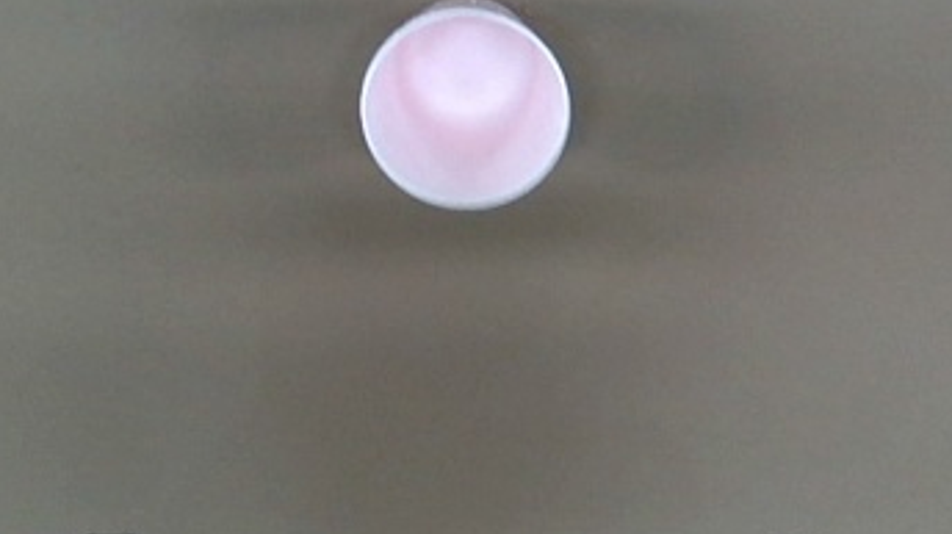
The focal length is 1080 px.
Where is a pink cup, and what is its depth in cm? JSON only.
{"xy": [460, 92], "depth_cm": 44.4}
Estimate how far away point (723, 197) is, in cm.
50.0
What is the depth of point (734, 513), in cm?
55.9
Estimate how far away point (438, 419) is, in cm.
53.0
